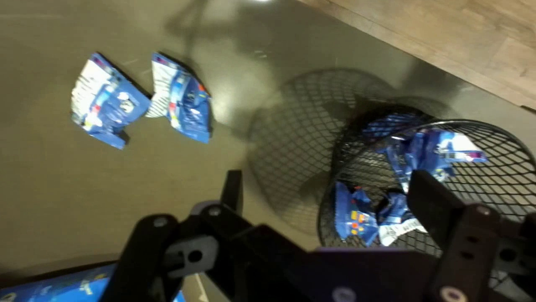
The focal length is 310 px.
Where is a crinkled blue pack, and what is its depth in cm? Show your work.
Pixel: (109, 103)
Opposite edges: (76, 83), (135, 120)
Size in pixels = √((135 − 76)² + (120 − 83)²) = 70 px
Actual size ≈ 6.5 cm
Depth = focal length × actual size ÷ size in pixels = 310 × 6.5 ÷ 70 = 28.8 cm
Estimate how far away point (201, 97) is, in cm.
29.9
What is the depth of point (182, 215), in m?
0.38
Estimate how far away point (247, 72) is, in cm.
30.3
